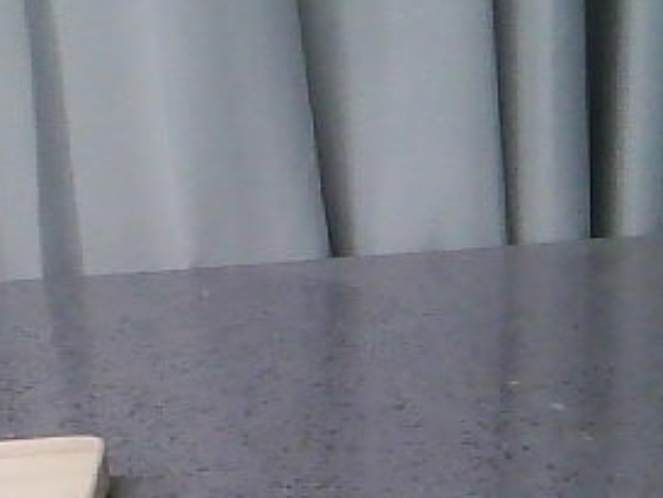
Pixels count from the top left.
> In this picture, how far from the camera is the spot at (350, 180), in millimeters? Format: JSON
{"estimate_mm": 760}
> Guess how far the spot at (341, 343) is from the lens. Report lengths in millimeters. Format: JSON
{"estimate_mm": 588}
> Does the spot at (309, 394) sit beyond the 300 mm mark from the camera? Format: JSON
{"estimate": true}
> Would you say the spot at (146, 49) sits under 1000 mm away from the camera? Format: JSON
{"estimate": true}
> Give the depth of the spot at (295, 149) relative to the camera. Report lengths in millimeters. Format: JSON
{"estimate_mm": 747}
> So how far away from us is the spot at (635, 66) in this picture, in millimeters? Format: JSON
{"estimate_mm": 749}
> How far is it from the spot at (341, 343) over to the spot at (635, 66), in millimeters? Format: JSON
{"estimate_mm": 282}
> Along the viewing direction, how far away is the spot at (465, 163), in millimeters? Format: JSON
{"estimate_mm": 748}
